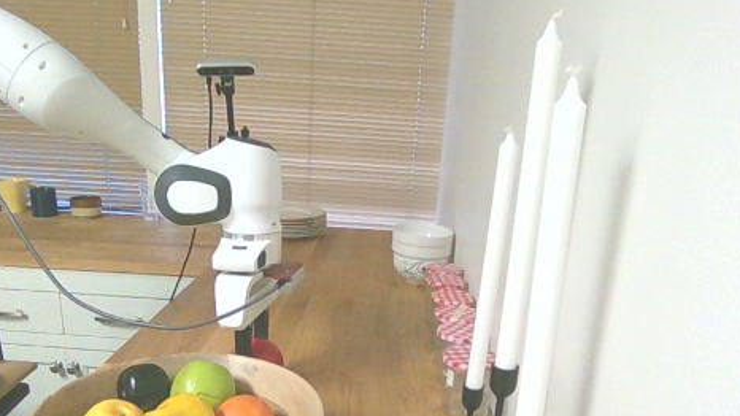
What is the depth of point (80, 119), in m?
0.845
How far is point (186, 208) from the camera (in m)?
0.840
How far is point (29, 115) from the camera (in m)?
0.820
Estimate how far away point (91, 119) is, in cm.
86.1
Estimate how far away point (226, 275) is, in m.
0.839
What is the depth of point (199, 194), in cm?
83.3
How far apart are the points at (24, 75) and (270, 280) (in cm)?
42.6
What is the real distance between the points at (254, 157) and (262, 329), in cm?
27.5
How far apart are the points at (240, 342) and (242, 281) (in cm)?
11.4
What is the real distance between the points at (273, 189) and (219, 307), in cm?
18.0
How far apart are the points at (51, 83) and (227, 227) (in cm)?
28.8
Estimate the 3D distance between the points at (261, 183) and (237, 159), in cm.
4.5
